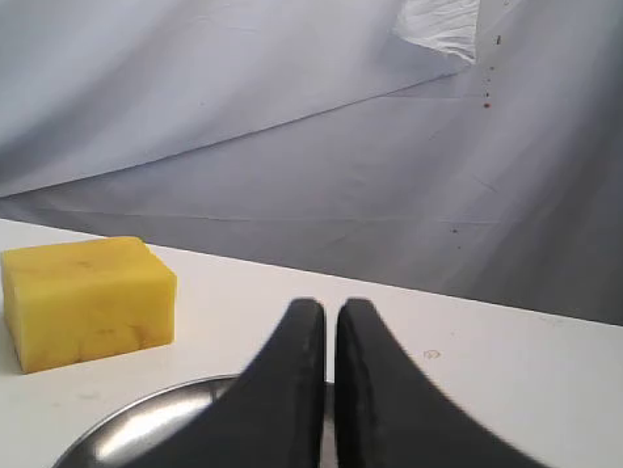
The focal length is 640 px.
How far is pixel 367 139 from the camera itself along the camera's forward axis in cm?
121.5

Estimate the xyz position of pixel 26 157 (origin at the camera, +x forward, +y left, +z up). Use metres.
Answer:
(1.273, 0.555, 0.149)

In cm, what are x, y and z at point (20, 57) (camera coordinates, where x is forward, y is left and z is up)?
(120.6, 54.1, 33.0)

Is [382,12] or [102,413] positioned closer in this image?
[102,413]

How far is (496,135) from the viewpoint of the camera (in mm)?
1198

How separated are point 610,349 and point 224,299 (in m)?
0.385

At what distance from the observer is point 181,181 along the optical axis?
1.264m

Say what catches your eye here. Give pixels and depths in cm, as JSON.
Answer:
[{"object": "sponge", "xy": [89, 300], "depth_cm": 51.4}]

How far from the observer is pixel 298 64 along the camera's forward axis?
3.862 ft

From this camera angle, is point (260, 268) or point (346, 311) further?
point (260, 268)

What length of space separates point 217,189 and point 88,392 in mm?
795

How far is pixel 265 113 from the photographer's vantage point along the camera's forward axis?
3.968ft

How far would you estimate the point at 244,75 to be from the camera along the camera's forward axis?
118.9cm

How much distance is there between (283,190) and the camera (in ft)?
4.122

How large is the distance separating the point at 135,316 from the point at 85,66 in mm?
813

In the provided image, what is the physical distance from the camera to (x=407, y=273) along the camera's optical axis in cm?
129.4

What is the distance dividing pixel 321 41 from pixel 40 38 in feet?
1.708

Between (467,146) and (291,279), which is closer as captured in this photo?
(291,279)
